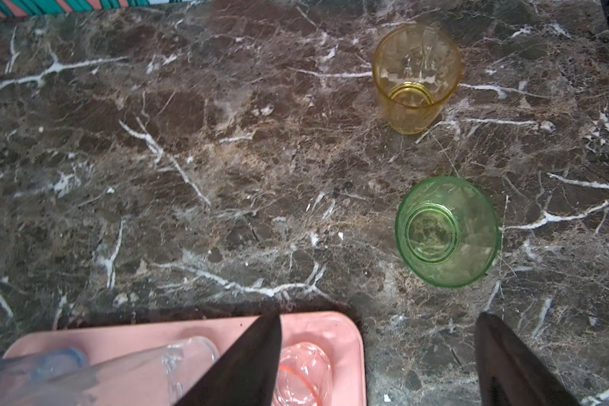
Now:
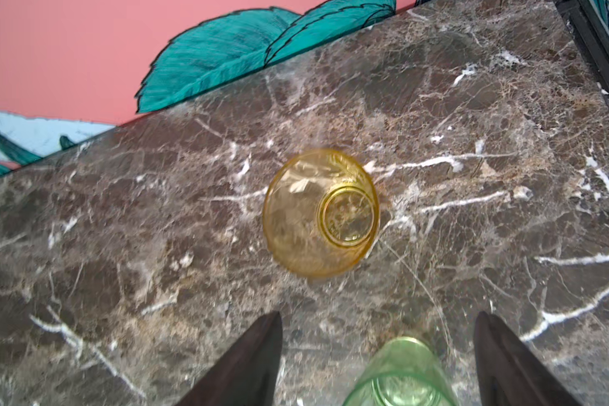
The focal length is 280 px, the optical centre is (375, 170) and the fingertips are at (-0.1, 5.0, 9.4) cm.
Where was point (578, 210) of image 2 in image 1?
[586, 148]
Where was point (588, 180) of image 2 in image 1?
[598, 129]
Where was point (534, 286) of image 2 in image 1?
[542, 193]
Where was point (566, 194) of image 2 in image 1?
[580, 135]
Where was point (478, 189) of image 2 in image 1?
[514, 115]
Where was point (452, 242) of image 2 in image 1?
[486, 148]
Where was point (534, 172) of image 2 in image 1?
[559, 114]
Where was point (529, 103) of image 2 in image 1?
[566, 65]
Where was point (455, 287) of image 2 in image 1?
[482, 179]
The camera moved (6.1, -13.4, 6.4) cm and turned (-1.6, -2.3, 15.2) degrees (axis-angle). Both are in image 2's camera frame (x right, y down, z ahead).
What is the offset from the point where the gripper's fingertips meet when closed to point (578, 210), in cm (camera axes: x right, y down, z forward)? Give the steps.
Match in image 1: (586, 148)
Lens distortion: small
Without the rotation = (586, 148) rotated by (1.6, 2.3, -15.2) degrees = (590, 81)
Parallax in y = 81 - 210 = -129 px
Pixels from centre = 81 - 170 = -89 px
Depth = (focal length * move down - pixels from centre * move ahead) / parallax = (280 * (-13.4) - (-89) * 6.4) / (-129) = (-3752 - (-569.6)) / (-129) = -3182.4 / (-129) = 24.7 cm
Right of the camera: about 18.0 cm
Down from the camera: about 3.3 cm
Offset = (right, down, depth) - fingertips = (18.0, 3.3, 24.7) - (-0.1, 5.0, 9.4) = (18.1, -1.7, 15.3) cm
Would the fingertips close on that exact spot? no
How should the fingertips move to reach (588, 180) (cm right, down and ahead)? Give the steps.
Match in image 1: (598, 129)
Lens distortion: small
Without the rotation = (598, 129) rotated by (1.6, 2.3, -15.2) degrees = (598, 59)
Parallax in y = 59 - 180 = -121 px
Pixels from centre = 59 - 170 = -111 px
Depth = (focal length * move down - pixels from centre * move ahead) / parallax = (280 * (-13.4) - (-111) * 6.4) / (-121) = (-3752 - (-710.4)) / (-121) = -3041.6 / (-121) = 25.1 cm
Right of the camera = (x - centre x) * depth / focal length = (588 - 375) * 25.1 / 280 = 19.1 cm
Down from the camera = (y - centre y) * depth / focal length = (180 - 170) * 25.1 / 280 = 0.9 cm
Offset = (right, down, depth) - fingertips = (19.1, 0.9, 25.1) - (-0.1, 5.0, 9.4) = (19.2, -4.1, 15.7) cm
Would the fingertips close on that exact spot? no
